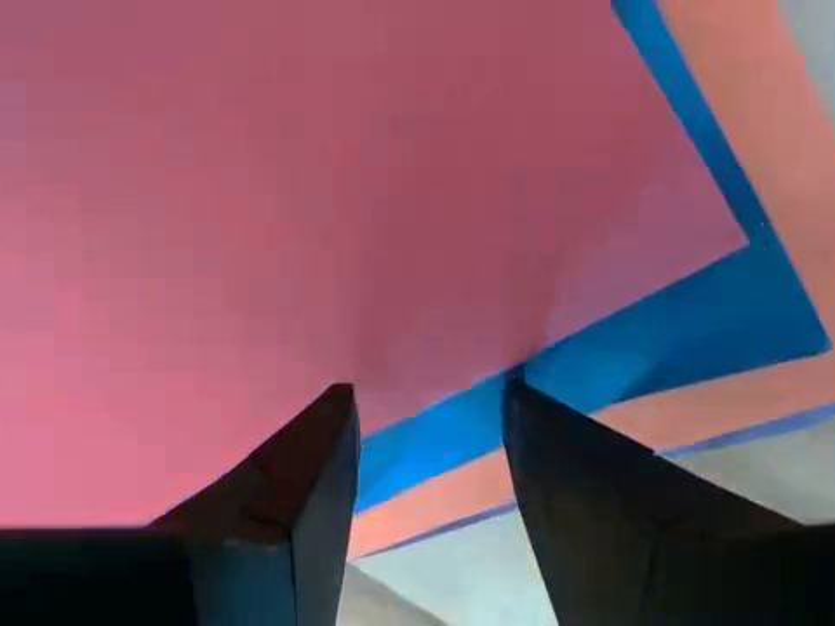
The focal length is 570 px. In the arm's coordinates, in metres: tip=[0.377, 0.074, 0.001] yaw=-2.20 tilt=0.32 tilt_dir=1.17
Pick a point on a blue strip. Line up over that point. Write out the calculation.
Blue strip: pixel (649, 348)
Where the gripper would land: (447, 405)
Offset right in the picture ≈ 0.035 m
Offset up in the picture ≈ 0.017 m
Picture right, in the arm's axes = (cos(yaw), sin(yaw)) = (cos(-2.20), sin(-2.20)) = (-0.589, -0.808)
Picture up, in the arm's axes = (-sin(yaw), cos(yaw)) = (0.808, -0.589)
Move = offset right · picture right + offset up · picture up = 0.035 · (-0.589, -0.808) + 0.017 · (0.808, -0.589) = (-0.007, -0.038) m
New position = tip + move = (0.377, 0.074) + (-0.007, -0.038) = (0.370, 0.036) m
Length of the move = √((-0.007)² + (-0.038)²) = 0.039 m
Already lined up (within 0.02 m)? 0.039 ≥ 0.02, so no
